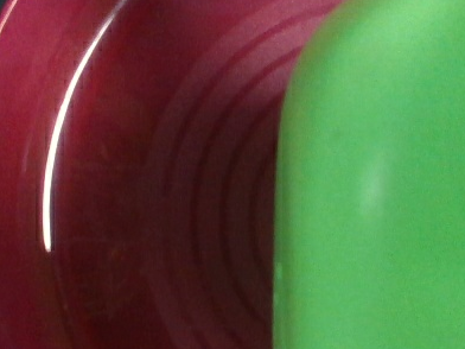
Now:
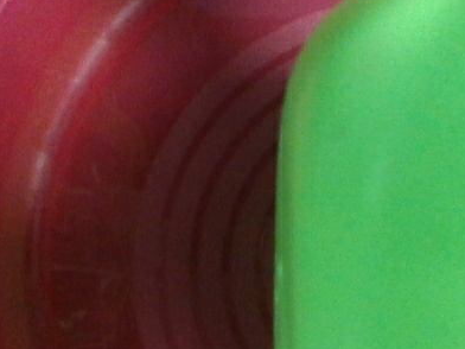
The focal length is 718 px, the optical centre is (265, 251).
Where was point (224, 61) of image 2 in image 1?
[221, 33]
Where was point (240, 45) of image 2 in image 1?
[235, 19]
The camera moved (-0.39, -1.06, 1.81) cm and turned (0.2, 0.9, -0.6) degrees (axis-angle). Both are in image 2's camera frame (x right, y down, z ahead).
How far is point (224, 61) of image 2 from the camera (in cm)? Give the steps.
In image 1: (221, 33)
Lens distortion: small
Without the rotation = (221, 33) rotated by (-0.2, -0.9, 0.6) degrees = (212, 35)
Shift in y = 35 − 61 = -26 px
Pixels from centre = 35 − 251 = -216 px
Depth = (focal length × move down − pixels from centre × move ahead) ÷ shift = (718 × (-1.06) − (-216) × 1.81) ÷ (-26) = (-761.08 − (-390.96)) ÷ (-26) = -370.12 ÷ (-26) = 14.2 cm
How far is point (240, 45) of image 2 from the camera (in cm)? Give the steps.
In image 1: (235, 19)
Lens distortion: small
Without the rotation = (235, 19) rotated by (-0.2, -0.9, 0.6) degrees = (226, 21)
Shift in y = 21 − 45 = -24 px
Pixels from centre = 21 − 251 = -230 px
Depth = (focal length × move down − pixels from centre × move ahead) ÷ shift = (718 × (-1.06) − (-230) × 1.81) ÷ (-24) = (-761.08 − (-416.3)) ÷ (-24) = -344.78 ÷ (-24) = 14.4 cm
